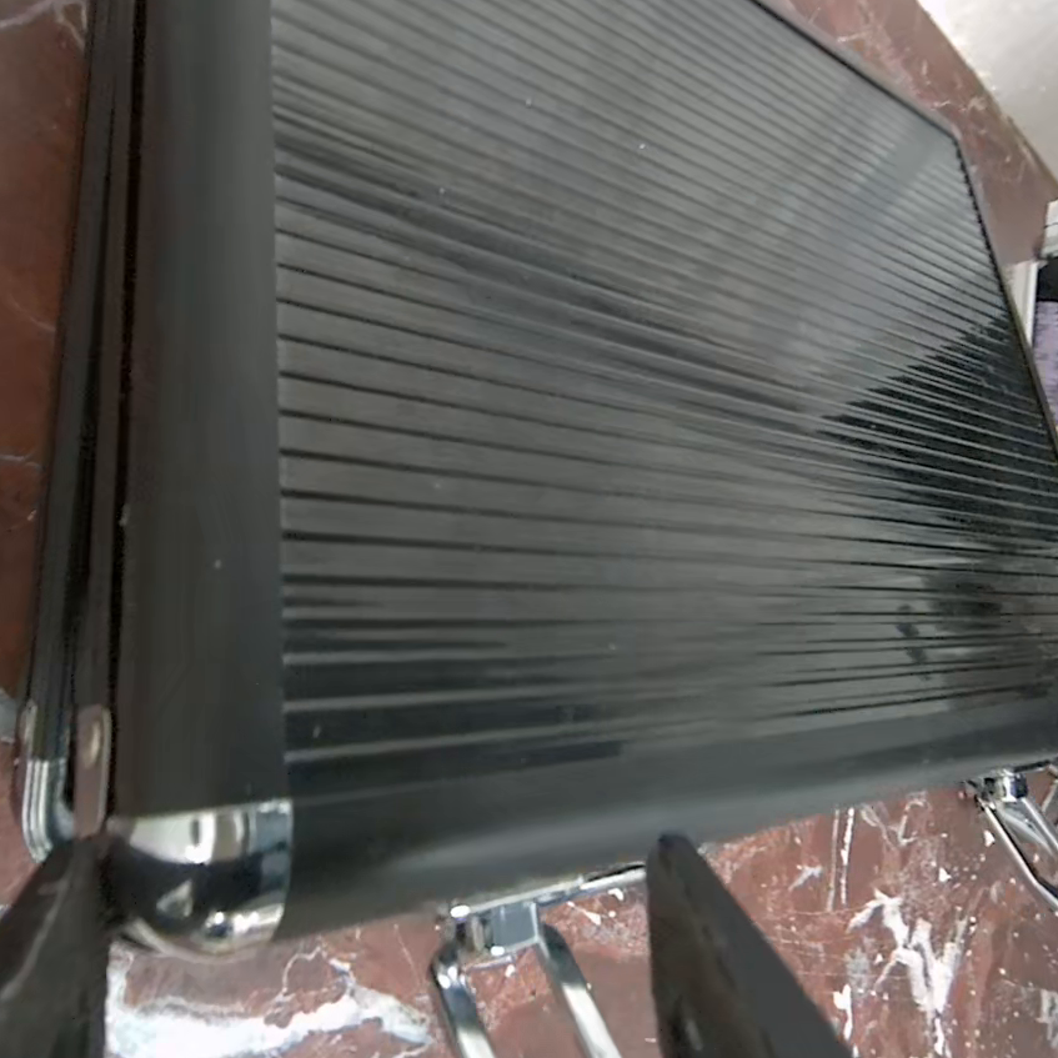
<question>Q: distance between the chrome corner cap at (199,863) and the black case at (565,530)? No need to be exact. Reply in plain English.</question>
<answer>Around 7 cm, point to point.</answer>
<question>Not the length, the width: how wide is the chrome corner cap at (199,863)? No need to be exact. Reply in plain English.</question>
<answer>2 cm wide.</answer>
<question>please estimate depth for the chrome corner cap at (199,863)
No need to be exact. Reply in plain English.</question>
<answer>9 cm.</answer>
